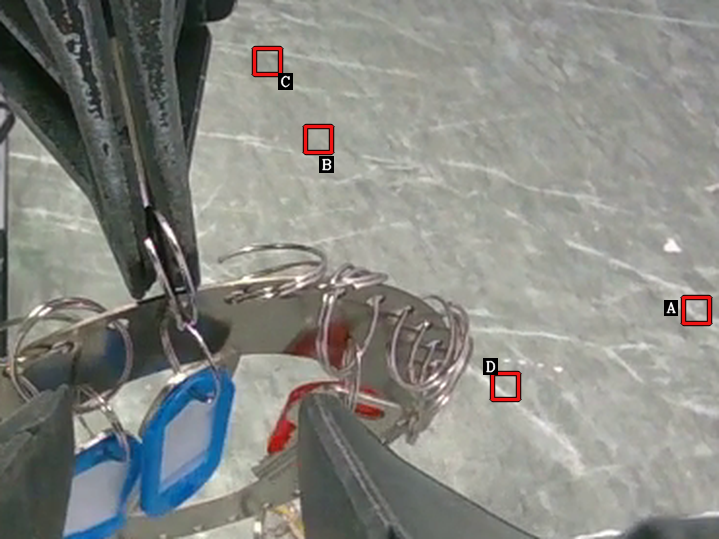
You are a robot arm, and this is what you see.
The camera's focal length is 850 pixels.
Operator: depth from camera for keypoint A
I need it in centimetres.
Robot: 56.7
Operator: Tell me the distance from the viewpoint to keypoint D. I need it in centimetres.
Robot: 51.2
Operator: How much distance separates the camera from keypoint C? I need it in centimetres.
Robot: 67.2
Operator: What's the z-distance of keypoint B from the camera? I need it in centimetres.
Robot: 62.2
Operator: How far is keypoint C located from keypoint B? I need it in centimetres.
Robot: 9.5
